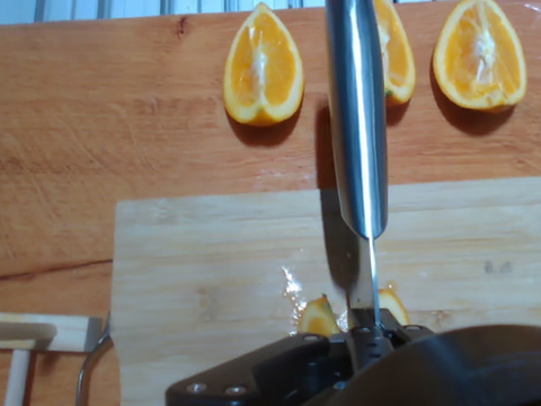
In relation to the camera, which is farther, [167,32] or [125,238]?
[167,32]

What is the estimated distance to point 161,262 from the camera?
0.30 m

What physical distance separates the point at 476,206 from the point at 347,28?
0.14 m

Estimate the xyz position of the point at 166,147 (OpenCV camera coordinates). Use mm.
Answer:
(-68, -36, 333)

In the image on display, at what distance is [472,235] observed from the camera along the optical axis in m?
0.29

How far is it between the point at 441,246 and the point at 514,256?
1.58 inches

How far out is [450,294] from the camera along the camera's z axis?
28.0 cm

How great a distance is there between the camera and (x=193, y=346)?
28.1 cm

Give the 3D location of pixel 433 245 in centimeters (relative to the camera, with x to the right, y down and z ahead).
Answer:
(9.3, 2.4, 28.8)

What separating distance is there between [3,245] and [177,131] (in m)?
0.13

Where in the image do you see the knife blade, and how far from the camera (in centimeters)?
[356,124], 20.2 centimeters

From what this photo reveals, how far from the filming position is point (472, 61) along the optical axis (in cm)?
30.3

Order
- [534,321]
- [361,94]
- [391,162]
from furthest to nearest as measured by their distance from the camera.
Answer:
[391,162] > [534,321] > [361,94]

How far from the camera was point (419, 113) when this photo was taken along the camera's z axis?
328 millimetres

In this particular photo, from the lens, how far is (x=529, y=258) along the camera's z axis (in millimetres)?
282

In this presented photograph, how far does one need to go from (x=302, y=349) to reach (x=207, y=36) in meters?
0.27

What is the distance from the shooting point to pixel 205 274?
0.29 meters

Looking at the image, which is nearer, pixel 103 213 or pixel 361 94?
pixel 361 94
